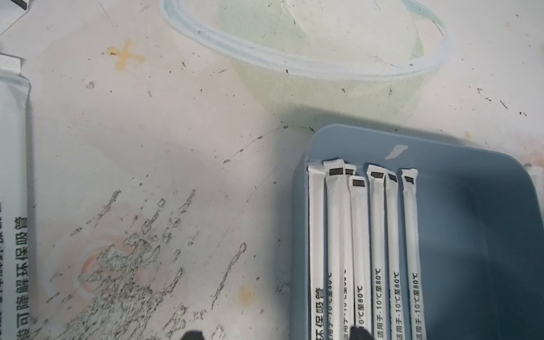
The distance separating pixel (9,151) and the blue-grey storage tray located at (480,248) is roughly 333 millimetres.
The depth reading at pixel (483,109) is 289 millimetres.
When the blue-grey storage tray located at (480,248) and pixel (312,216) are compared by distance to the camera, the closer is pixel (312,216).
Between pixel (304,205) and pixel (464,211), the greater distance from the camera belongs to pixel (464,211).
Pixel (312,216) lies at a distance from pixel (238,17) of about 158 millimetres.
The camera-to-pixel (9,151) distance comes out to 169 millimetres.
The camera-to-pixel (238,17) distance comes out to 237 millimetres.
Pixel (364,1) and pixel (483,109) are 153 millimetres apart.
